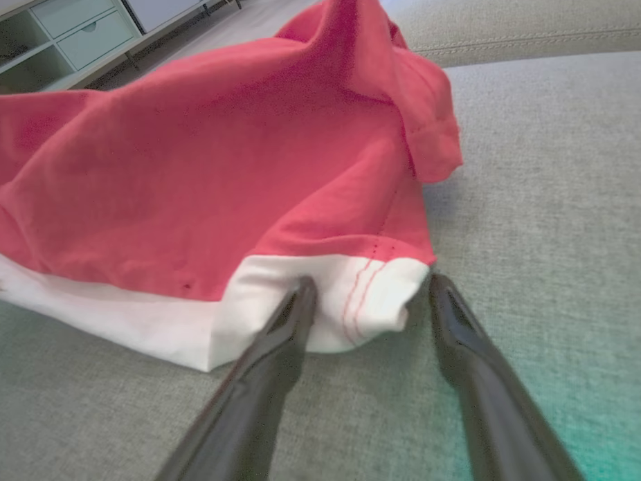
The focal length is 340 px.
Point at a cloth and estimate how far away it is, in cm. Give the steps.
Position in the image: (136, 205)
Opposite edges: (166, 66), (227, 360)
Span in the image = √((227 − 166)² + (360 − 66)²) = 300 px
True span ≈ 10.4 cm
Depth = focal length × true span / span in the image = 340 × 10.4 / 300 = 11.8 cm
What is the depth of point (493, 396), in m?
0.068
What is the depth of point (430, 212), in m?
0.133
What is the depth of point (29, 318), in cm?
15.5
